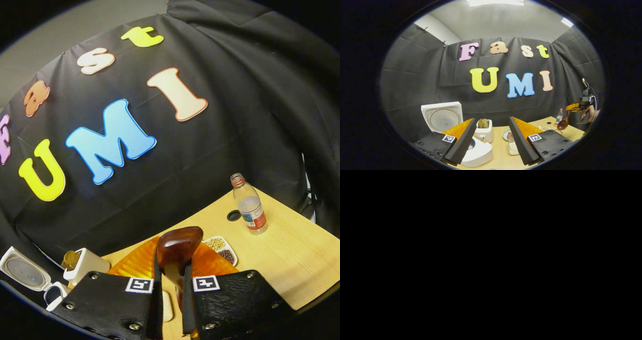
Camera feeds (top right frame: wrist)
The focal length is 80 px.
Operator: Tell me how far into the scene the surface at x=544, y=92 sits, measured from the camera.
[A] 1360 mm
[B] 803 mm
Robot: [B] 803 mm
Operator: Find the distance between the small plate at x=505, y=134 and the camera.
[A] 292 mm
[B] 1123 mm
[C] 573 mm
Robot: [C] 573 mm
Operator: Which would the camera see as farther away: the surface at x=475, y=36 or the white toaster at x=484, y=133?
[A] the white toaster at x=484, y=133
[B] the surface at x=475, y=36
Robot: [B] the surface at x=475, y=36
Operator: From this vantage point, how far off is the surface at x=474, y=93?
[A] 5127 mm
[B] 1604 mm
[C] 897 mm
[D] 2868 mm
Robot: [C] 897 mm
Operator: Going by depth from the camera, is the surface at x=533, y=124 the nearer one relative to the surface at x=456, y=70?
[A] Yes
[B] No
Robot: [A] Yes
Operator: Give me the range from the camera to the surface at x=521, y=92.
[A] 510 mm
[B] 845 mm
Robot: [B] 845 mm
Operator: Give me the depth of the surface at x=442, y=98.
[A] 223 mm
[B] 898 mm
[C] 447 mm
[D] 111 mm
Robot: [B] 898 mm
